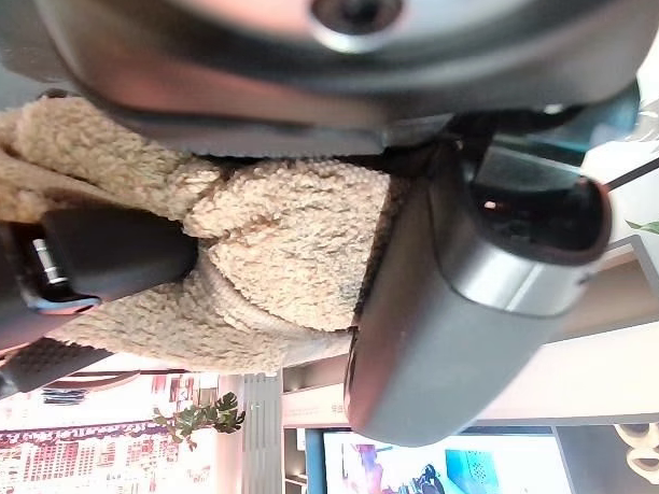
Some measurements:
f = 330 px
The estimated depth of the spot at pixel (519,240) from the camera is 5.3 centimeters.
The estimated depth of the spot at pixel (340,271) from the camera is 8.4 centimeters.
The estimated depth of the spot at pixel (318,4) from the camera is 4.2 centimeters.
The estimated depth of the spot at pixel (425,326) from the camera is 6.9 centimeters.
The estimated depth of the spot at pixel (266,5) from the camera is 4.2 centimeters.
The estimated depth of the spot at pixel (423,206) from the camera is 6.9 centimeters.
